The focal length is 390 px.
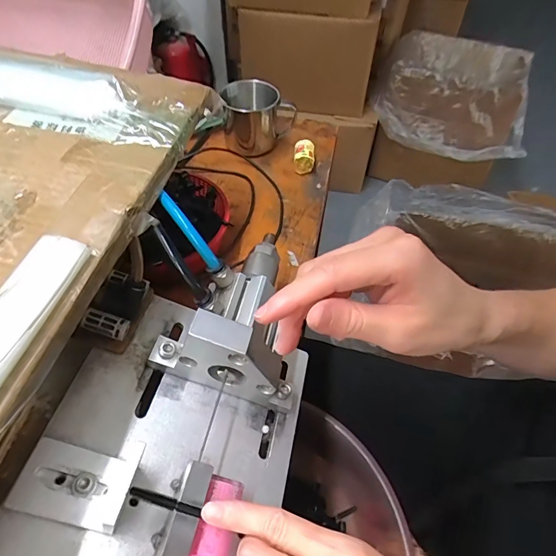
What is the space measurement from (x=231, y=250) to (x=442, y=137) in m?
1.17

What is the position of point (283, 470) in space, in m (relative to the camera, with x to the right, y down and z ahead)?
(0.004, 0.133, 0.273)

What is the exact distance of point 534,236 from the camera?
836 millimetres

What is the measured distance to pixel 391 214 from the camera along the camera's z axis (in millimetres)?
879

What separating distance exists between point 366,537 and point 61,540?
37.7cm

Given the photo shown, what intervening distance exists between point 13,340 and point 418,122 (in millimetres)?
1448

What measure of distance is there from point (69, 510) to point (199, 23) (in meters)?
1.77

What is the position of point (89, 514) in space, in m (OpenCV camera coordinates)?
(-0.105, 0.132, 0.220)

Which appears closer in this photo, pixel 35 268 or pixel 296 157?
pixel 35 268

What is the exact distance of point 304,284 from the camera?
18.7 centimetres

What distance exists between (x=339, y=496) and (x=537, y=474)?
27.6 cm

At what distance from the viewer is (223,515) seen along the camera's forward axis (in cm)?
21.2

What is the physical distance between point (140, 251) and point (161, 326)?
60mm

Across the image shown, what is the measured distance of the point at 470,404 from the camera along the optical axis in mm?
438

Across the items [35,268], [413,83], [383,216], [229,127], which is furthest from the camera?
[413,83]

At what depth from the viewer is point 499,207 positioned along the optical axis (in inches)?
35.29

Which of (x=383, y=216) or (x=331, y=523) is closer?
(x=331, y=523)

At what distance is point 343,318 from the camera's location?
7.39 inches

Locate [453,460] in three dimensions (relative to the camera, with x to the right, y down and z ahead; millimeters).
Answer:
(191, 198, 428)

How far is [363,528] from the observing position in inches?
18.56

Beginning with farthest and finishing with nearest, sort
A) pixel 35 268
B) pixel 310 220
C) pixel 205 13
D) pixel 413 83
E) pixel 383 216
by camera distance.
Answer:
pixel 205 13, pixel 413 83, pixel 383 216, pixel 310 220, pixel 35 268

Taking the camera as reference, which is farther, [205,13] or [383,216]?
[205,13]

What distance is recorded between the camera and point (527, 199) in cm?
154.5
